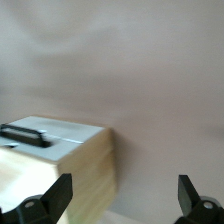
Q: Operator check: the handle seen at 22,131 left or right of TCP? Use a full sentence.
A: The side of the gripper that the handle seen at 22,131 is on is the left.
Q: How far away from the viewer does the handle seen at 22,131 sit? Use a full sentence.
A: The handle seen at 22,131 sits 46.9 centimetres from the camera.
